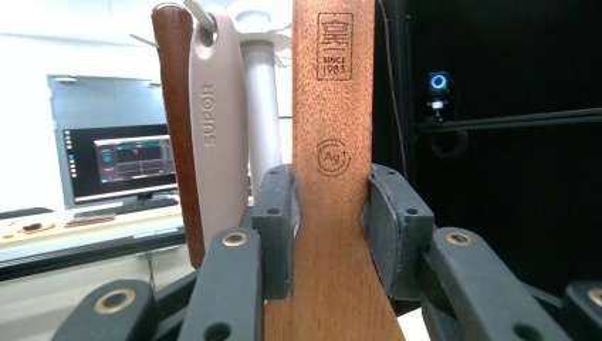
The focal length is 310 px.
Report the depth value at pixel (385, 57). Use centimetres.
135.5 centimetres
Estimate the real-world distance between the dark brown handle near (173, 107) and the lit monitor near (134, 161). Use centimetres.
161.7 centimetres
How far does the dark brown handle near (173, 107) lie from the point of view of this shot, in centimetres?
13.2 centimetres
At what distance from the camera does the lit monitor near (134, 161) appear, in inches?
60.8 inches
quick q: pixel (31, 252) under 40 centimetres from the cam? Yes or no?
no
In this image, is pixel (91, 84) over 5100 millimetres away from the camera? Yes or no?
no
